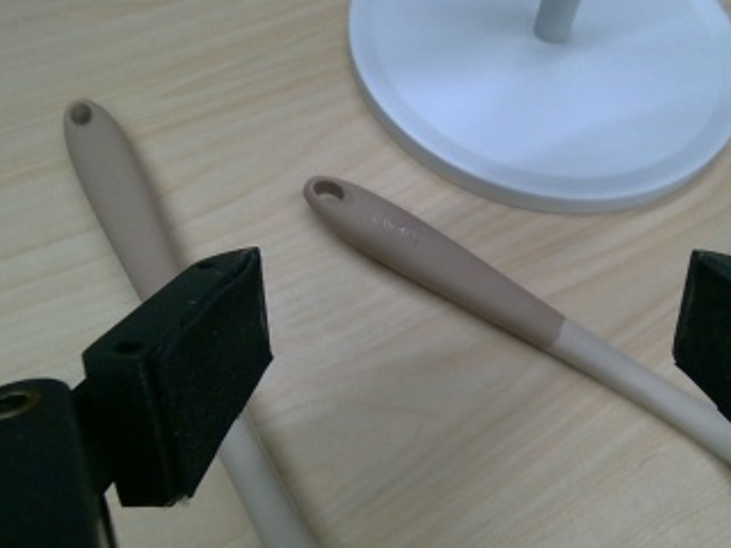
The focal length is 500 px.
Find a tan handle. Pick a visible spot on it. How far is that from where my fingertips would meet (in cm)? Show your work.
Where the fingertips would meet: at (482, 283), depth: about 11.2 cm
Tan handle: at (368, 222), depth: about 19.9 cm
Ahead = object depth - fingertip depth = 19.9 - 11.2 = 8.7 cm
Right of the fingertips: about -3.8 cm
Down from the fingertips: about -2.3 cm
Total distance = sqrt(ahead^2 + right^2 + down^2) = sqrt(8.7^2 + (-3.8)^2 + (-2.3)^2) = 9.8 cm
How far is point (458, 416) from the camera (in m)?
0.186
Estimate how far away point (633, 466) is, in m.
0.184
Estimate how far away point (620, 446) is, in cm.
18.6
